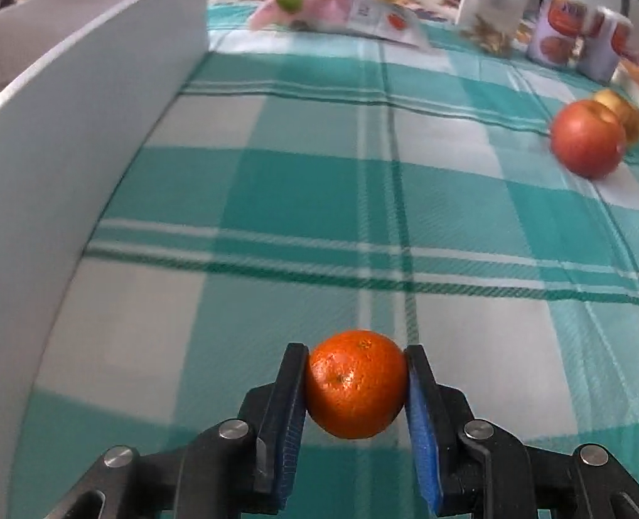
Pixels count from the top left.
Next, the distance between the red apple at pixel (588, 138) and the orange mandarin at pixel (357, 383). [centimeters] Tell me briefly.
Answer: Around 27.0 centimetres.
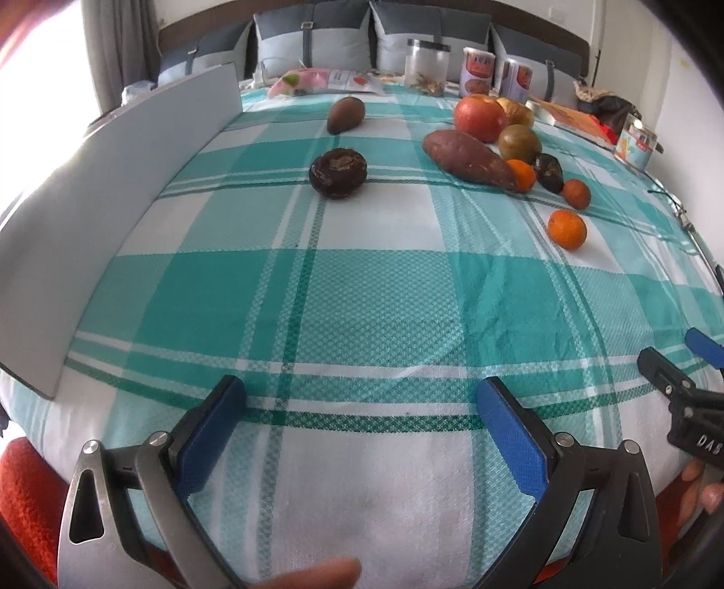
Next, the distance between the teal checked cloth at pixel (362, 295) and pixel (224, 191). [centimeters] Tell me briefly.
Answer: Around 16.1 centimetres.
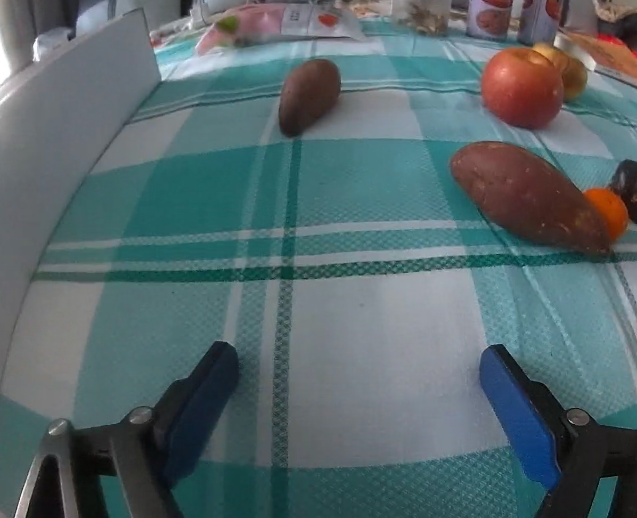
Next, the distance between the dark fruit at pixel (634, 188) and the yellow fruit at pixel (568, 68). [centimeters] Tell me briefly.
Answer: Around 16.1 centimetres.
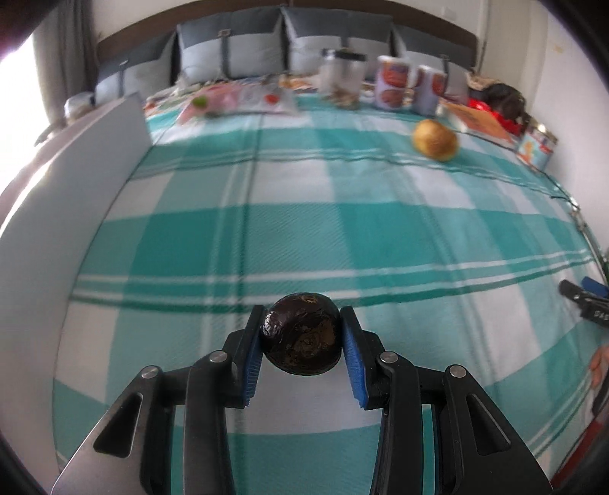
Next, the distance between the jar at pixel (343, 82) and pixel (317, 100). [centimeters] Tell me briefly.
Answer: Around 7.0 centimetres.
